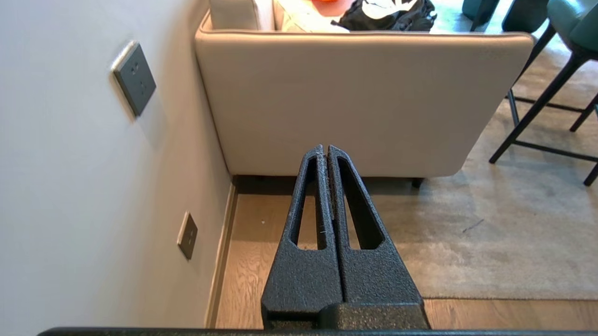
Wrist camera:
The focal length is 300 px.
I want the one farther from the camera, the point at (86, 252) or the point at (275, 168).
The point at (275, 168).
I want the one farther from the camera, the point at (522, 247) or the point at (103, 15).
The point at (522, 247).
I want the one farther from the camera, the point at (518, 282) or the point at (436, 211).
The point at (436, 211).
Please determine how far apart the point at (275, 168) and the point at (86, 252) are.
Roughly 73.7 cm.
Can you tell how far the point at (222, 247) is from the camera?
Roughly 102.6 cm.
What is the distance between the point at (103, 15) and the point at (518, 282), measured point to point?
Roughly 128.7 cm.
